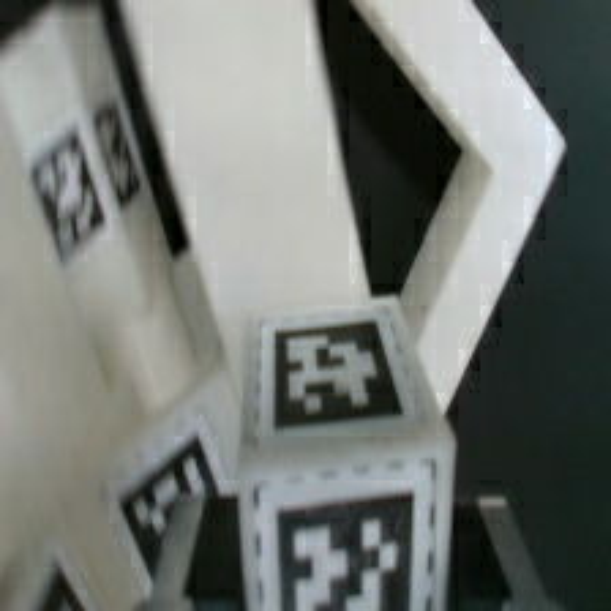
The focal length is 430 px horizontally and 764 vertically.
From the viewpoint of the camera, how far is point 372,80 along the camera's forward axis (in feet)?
0.585

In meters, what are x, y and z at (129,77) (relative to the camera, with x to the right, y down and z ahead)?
(-0.072, -0.050, 0.172)

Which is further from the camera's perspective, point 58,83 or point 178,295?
point 178,295

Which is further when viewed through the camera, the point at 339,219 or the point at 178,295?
the point at 178,295

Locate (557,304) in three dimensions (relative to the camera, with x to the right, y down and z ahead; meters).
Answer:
(0.116, 0.001, 0.202)

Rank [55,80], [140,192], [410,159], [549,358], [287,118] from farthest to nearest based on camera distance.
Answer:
[549,358]
[410,159]
[140,192]
[55,80]
[287,118]

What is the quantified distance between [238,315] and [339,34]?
0.086 m

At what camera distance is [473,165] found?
6.85 inches

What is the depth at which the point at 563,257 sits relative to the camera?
198 mm

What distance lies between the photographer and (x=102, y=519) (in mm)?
130

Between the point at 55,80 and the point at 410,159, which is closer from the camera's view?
the point at 55,80

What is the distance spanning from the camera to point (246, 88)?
117 mm

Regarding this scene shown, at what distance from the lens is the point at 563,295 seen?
0.662 ft

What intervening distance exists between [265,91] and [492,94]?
0.277ft

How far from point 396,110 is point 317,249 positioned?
7.5 cm

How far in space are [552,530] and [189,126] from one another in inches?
8.43

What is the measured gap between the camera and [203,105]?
0.384 ft

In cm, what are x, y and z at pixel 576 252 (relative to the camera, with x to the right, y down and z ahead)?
(12.2, -1.2, 19.8)

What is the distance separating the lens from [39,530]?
12.4 cm

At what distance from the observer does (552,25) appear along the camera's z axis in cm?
17.9

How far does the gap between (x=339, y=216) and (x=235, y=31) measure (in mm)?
40

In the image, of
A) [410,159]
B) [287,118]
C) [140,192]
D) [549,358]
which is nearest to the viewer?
[287,118]

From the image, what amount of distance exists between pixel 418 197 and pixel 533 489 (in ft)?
0.354
